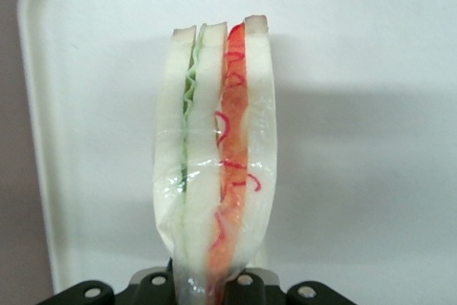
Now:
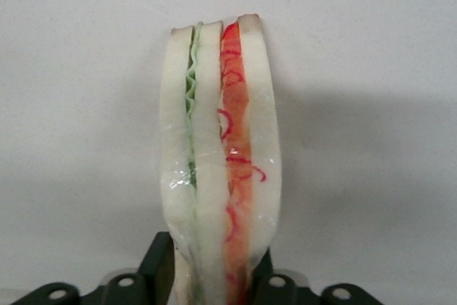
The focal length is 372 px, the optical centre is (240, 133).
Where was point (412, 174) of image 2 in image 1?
out of view
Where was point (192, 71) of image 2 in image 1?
moved
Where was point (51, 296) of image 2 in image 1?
on the gripper
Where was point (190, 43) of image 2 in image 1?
moved
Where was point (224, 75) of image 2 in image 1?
moved
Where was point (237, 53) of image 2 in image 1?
moved
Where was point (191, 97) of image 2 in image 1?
moved
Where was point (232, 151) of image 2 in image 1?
moved
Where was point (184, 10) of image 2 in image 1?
[292, 75]
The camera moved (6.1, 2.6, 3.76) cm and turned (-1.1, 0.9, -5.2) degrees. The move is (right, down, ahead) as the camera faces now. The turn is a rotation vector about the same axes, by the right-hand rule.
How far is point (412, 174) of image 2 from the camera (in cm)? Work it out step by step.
Same point in image 1: out of view, so can't triangulate
Estimated depth: about 21.4 cm
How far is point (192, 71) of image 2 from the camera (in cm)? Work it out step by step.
Same point in image 1: it moved, so can't triangulate
Estimated depth: about 15.7 cm
